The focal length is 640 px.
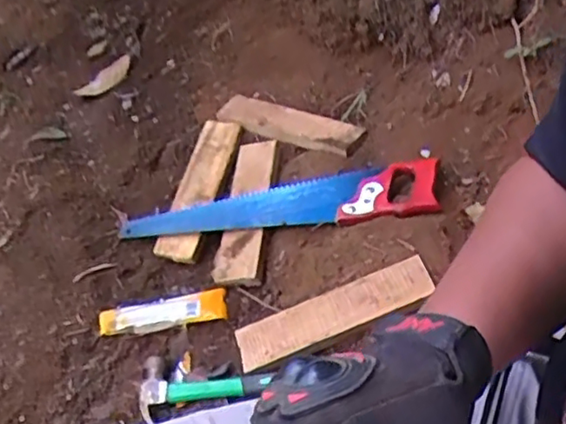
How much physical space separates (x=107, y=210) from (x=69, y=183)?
0.127m

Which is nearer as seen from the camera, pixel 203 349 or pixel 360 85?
pixel 203 349

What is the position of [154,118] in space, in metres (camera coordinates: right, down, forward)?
(-0.226, -0.164, 1.132)

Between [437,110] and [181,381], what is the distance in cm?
50.7

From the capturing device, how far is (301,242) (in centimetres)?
85.2

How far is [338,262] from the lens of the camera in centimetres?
80.9

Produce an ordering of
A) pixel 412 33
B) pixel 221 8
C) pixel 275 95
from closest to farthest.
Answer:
pixel 412 33, pixel 275 95, pixel 221 8

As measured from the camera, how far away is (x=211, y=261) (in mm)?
909

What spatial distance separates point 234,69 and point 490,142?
0.465 meters

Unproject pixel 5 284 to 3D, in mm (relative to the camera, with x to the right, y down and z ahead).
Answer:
(-404, 106, 952)

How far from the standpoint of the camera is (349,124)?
3.119 feet

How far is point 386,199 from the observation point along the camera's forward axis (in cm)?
84.0

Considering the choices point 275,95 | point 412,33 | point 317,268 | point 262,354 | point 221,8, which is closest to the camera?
point 262,354

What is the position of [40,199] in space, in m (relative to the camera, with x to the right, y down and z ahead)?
(-0.410, -0.021, 1.100)

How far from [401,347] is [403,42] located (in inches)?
27.64

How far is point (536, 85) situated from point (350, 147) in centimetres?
26.5

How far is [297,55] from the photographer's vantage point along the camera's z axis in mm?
1061

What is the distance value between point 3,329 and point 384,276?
526mm

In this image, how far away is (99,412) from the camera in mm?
773

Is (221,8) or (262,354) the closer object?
(262,354)

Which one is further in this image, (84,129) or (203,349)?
(84,129)

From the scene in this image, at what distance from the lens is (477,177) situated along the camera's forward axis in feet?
2.789

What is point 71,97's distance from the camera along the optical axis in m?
1.304
